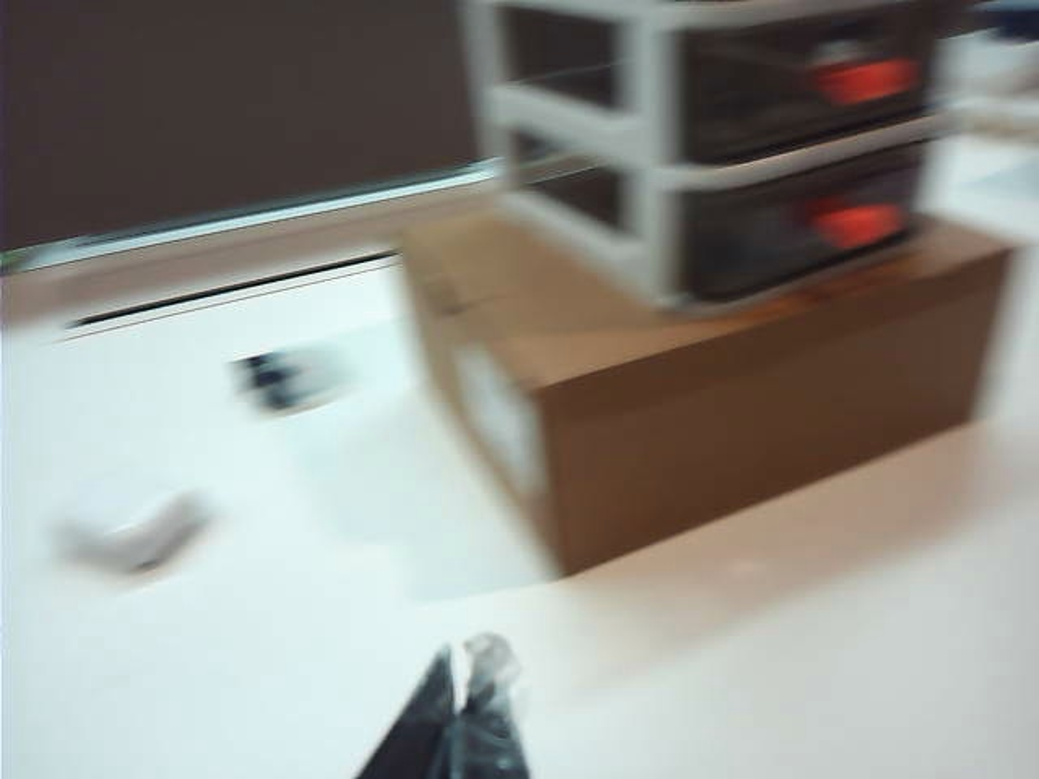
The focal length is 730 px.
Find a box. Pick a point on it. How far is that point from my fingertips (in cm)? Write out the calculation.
Where the fingertips would meet: pixel (461, 686), depth ~ 9.5 cm
Box: pixel (633, 422), depth ~ 27.2 cm
Forward = object depth - fingertip depth = 27.2 - 9.5 = 17.7 cm
Right of the fingertips ~ 4.6 cm
Down from the fingertips ~ -2.6 cm
Distance = sqrt(forward**2 + right**2 + down**2) = sqrt(17.7**2 + 4.6**2 + (-2.6)**2) = 18.5 cm
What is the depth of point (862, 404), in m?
0.318
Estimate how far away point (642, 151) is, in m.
0.255
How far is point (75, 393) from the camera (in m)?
0.433
